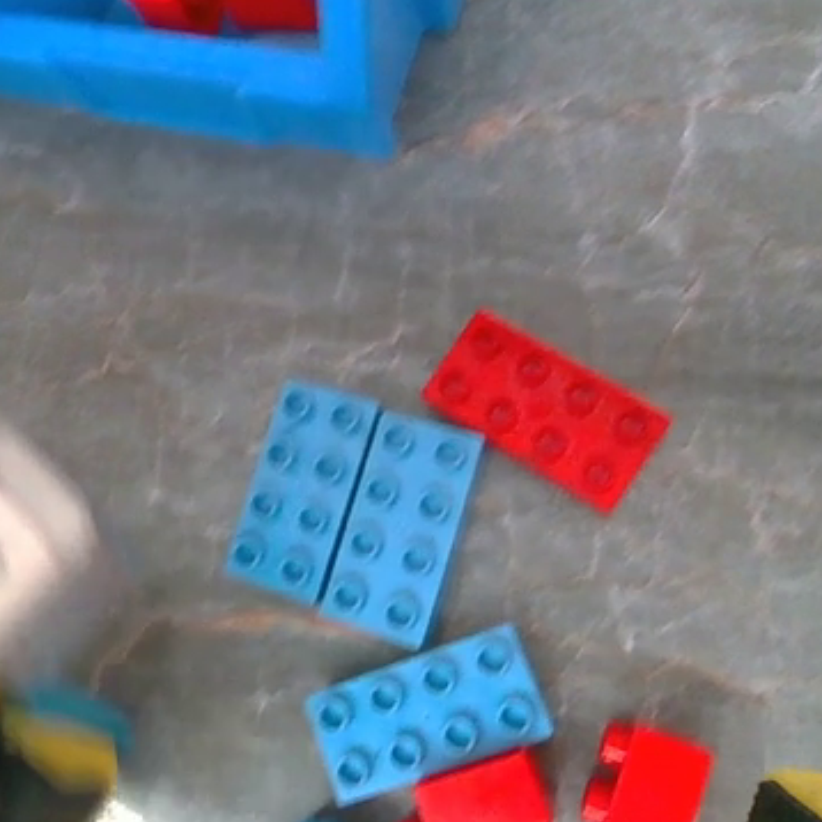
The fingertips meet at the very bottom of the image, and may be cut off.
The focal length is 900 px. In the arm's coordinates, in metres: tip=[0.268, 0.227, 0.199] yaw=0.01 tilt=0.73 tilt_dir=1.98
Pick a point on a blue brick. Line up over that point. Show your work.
Blue brick: pixel (435, 715)
Going straight down, the gripper lands at: (493, 716)
Gap right in the picture: about -0.016 m
Gap up in the picture: about 0.000 m
Picture right, in the arm's axes = (cos(yaw), sin(yaw)) = (cos(0.01), sin(0.01)) = (1.000, 0.010)
Picture up, in the arm's axes = (-sin(yaw), cos(yaw)) = (-0.010, 1.000)
Move = gap right * picture right + gap up * picture up = -0.016 * (1.000, 0.010) + 0.000 * (-0.010, 1.000) = (-0.016, 0.000) m
Target = tip + move = (0.268, 0.227) + (-0.016, 0.000) = (0.252, 0.227) m
Length of the move = sqrt((-0.016)^2 + 0.000^2) = 0.016 m
Already lined up (within 0.02 m)? 0.016 < 0.02, so yes
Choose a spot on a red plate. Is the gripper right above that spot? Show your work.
Red plate: pixel (549, 407)
Going straight down, the gripper lands at: (493, 716)
Gap right in the picture: about 0.020 m
Gap up in the picture: about 0.086 m
Picture right, in the arm's axes = (cos(yaw), sin(yaw)) = (cos(0.01), sin(0.01)) = (1.000, 0.010)
Picture up, in the arm's axes = (-sin(yaw), cos(yaw)) = (-0.010, 1.000)
Move = gap right * picture right + gap up * picture up = 0.020 * (1.000, 0.010) + 0.086 * (-0.010, 1.000) = (0.019, 0.086) m
Target = tip + move = (0.268, 0.227) + (0.019, 0.086) = (0.287, 0.313) m
Length of the move = sqrt(0.019^2 + 0.086^2) = 0.088 m
Lined up (within 0.02 m)? 0.088 >= 0.02, so no
